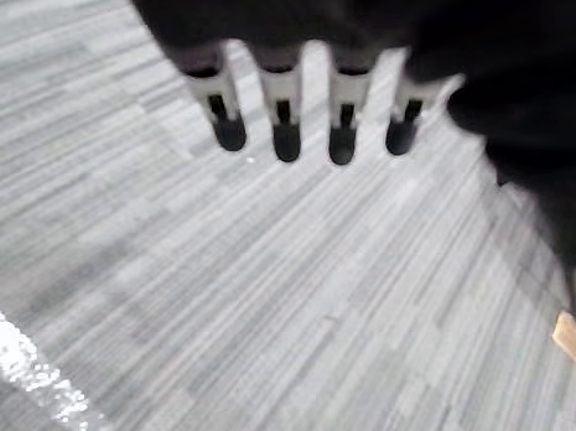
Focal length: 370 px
Distance (the surface at 1,152, the surface at 186,219) = 8.4 in
sensor-to-surface at 186,219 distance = 20.4 in
which farther the surface at 559,362 vs the surface at 1,152 = the surface at 559,362
the surface at 131,150 depth from viewpoint = 21.2 in
straight-line distance the surface at 512,229 to the surface at 131,150 = 28.9 in
